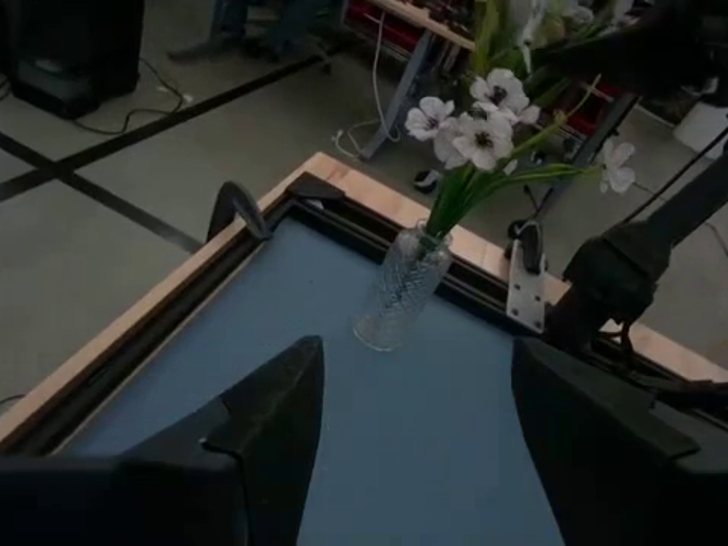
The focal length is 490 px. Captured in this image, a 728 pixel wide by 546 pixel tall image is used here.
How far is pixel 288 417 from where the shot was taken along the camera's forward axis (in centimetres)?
7.7

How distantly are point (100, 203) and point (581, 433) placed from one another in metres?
1.91

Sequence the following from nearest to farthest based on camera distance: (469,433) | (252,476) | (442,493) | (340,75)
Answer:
1. (252,476)
2. (442,493)
3. (469,433)
4. (340,75)

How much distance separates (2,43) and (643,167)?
15.053 ft

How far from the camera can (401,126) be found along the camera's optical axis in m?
3.11

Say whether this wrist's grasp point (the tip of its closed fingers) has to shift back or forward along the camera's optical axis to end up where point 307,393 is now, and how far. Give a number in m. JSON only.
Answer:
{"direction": "back", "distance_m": 0.021}

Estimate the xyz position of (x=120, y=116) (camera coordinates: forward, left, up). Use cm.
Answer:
(216.8, 106.0, 68.4)

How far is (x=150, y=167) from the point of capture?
1975mm

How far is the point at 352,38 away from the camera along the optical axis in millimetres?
3638

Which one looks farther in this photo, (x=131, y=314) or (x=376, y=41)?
(x=376, y=41)

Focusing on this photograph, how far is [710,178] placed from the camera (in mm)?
456

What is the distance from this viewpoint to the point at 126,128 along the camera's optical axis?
2.12 metres

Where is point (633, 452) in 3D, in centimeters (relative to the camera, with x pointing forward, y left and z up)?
(6.2, -3.5, -2.4)

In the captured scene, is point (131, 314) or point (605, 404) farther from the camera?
point (131, 314)

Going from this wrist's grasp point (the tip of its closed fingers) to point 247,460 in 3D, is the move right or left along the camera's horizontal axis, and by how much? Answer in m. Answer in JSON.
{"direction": "left", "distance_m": 0.028}

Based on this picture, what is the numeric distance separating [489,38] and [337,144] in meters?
2.51

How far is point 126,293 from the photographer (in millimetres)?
1483

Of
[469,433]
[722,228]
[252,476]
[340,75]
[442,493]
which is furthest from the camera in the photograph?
[722,228]

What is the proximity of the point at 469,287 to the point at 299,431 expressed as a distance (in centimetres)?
53.8

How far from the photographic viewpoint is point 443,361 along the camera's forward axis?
504 millimetres

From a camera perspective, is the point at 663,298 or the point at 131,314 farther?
the point at 663,298

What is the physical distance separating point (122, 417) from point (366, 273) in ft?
0.97

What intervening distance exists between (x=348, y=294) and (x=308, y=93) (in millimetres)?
2820

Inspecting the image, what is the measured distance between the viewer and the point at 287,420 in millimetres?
76

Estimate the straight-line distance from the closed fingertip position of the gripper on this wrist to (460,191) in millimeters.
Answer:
285

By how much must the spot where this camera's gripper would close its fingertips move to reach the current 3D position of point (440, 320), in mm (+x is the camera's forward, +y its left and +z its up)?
(442, -72, -34)

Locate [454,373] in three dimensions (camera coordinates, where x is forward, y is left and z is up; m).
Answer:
(0.496, -0.092, -0.103)
